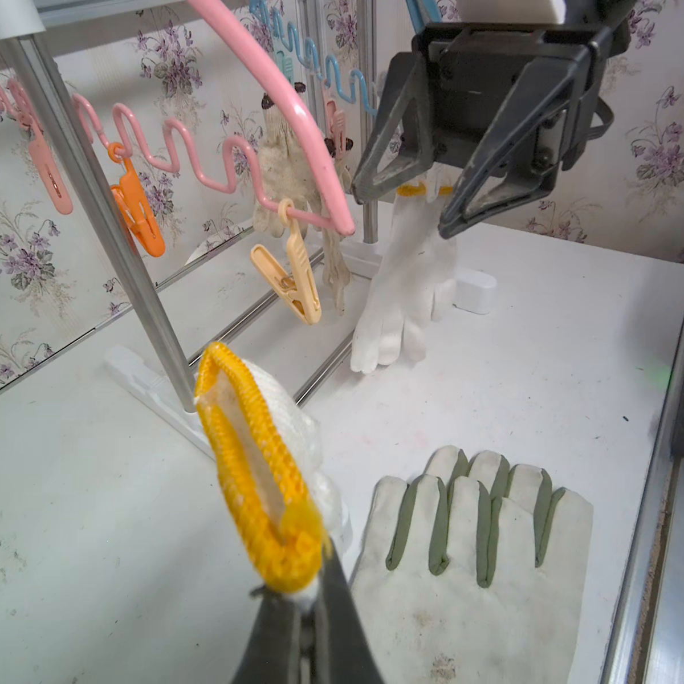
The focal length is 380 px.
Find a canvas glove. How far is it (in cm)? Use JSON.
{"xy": [469, 578], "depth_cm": 30.2}
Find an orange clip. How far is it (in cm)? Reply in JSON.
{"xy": [139, 222], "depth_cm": 29.2}
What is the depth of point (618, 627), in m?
0.284
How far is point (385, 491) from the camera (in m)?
0.369
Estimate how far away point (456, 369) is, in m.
0.478
